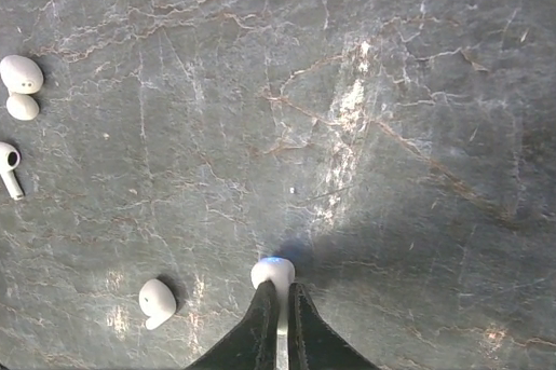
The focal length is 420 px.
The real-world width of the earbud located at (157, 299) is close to 0.6 inches.
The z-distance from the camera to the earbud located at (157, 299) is 7.5 inches.
